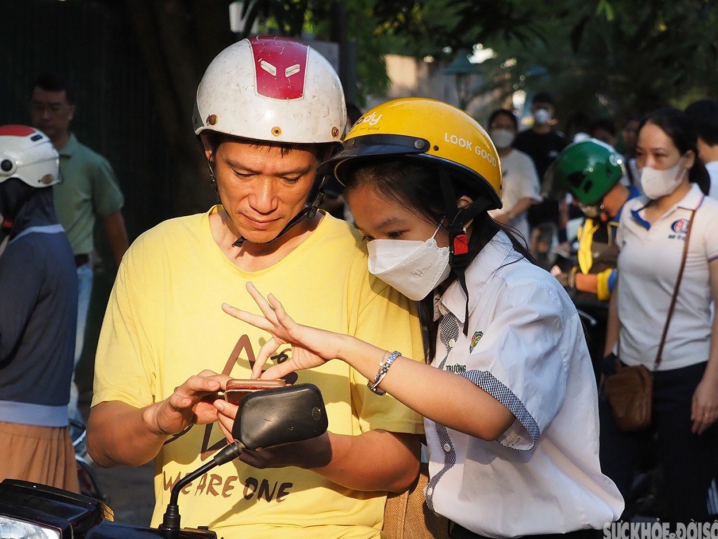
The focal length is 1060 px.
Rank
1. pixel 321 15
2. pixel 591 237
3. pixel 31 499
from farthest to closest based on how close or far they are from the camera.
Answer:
pixel 321 15
pixel 591 237
pixel 31 499

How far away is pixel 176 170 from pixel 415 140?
5446mm

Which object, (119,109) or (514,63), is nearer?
(119,109)

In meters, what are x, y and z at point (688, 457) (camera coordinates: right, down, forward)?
(1.67, 0.95, 5.44)

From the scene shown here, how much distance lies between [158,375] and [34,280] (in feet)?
6.05

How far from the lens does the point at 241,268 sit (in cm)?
294

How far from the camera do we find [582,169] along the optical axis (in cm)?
690

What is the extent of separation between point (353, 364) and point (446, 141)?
72 cm

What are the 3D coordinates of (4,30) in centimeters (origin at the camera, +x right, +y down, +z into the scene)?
(-283, -191, 846)

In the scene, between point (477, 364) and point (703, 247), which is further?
point (703, 247)

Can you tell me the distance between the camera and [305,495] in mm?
2725

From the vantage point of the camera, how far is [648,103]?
59.7 feet

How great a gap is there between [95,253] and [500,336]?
22.3 feet

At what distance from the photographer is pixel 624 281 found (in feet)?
18.6

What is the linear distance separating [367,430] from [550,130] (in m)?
11.1

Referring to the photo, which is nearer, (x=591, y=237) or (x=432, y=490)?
(x=432, y=490)

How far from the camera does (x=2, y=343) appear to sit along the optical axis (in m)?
4.39

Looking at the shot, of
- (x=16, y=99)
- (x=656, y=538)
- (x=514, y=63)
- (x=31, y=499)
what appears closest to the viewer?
(x=31, y=499)

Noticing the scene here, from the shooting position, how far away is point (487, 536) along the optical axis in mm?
2985

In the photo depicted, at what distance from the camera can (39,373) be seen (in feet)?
14.9

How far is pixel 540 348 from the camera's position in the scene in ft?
9.09

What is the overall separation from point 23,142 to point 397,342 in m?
2.64

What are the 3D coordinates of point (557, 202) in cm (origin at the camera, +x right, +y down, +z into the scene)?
(234, -79, 1261)
